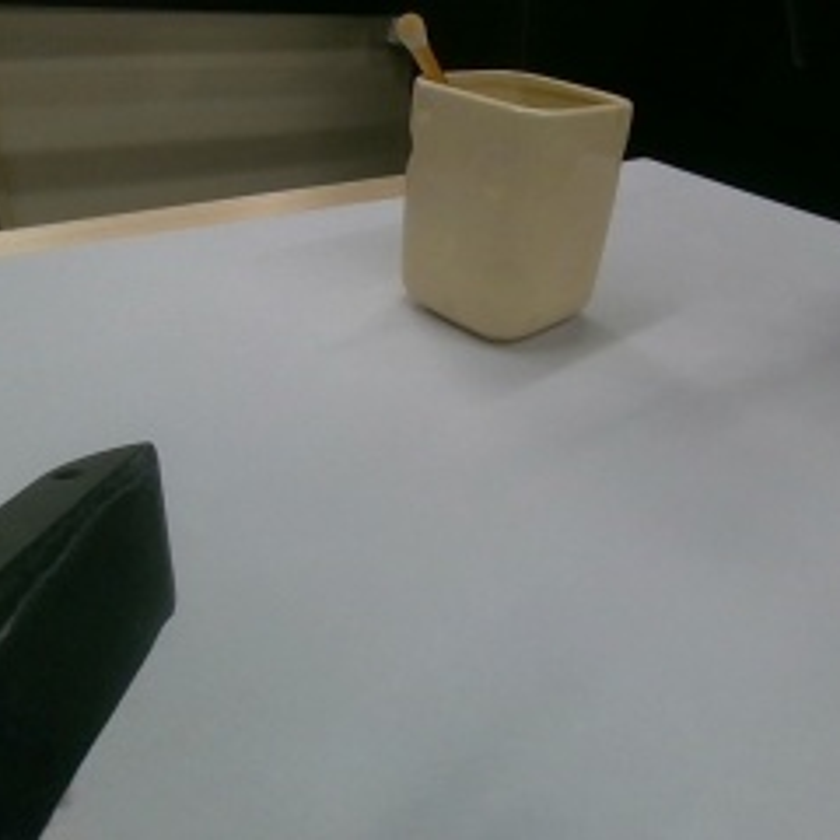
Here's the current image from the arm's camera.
Find the true width of the cup.
3.9 inches

From this vantage point, how far off is the cup?
12.9 inches

